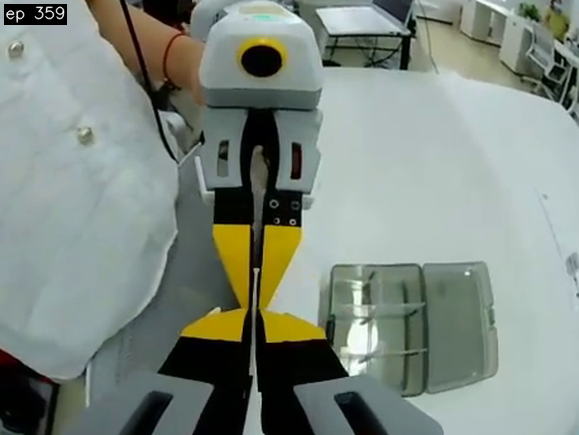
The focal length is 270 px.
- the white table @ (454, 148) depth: 481 mm.
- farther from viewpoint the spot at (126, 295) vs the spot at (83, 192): The spot at (126, 295).
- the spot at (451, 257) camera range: 354 mm.
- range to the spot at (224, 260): 137 mm.
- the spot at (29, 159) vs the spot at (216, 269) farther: The spot at (216, 269).
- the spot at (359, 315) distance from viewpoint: 323 mm.
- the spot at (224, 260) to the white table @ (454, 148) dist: 546 mm.
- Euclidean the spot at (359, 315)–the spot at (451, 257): 172 mm.
